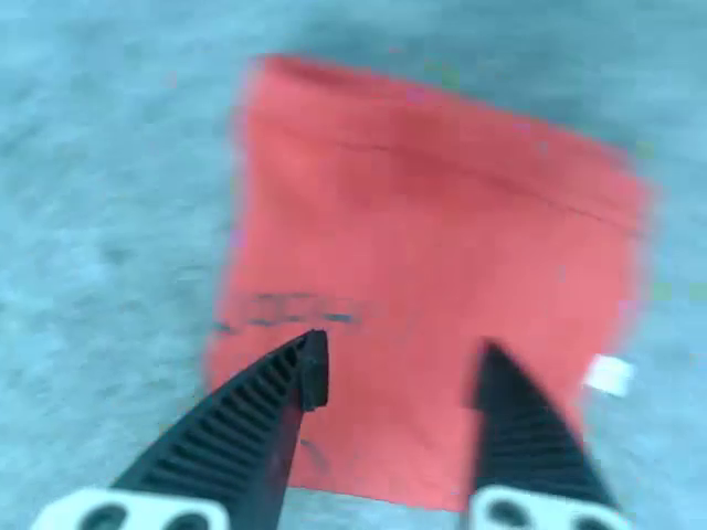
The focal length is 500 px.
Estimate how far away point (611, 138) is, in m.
0.200
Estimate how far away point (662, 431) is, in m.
0.236
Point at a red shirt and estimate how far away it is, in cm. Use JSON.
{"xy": [442, 254], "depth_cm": 17.6}
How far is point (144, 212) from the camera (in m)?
0.189
